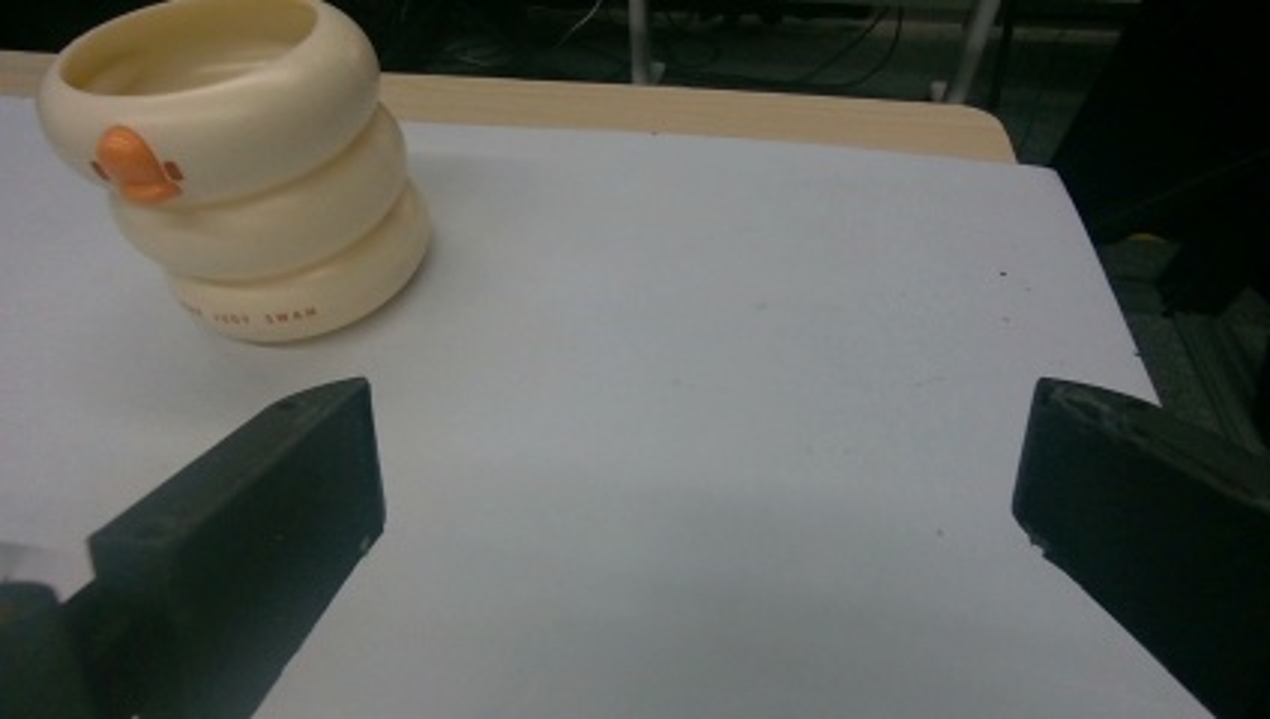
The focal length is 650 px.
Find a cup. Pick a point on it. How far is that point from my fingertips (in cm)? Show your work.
Where the fingertips would meet: at (685, 396), depth ~ 11.2 cm
Cup: at (241, 166), depth ~ 19.3 cm
Forward = object depth - fingertip depth = 19.3 - 11.2 = 8.1 cm
Right of the fingertips ~ -12.6 cm
Down from the fingertips ~ -6.4 cm
Distance = sqrt(forward**2 + right**2 + down**2) = sqrt(8.1**2 + (-12.6)**2 + (-6.4)**2) = 16.3 cm
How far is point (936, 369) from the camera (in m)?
0.237
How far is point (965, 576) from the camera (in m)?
0.187
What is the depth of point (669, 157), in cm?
32.8
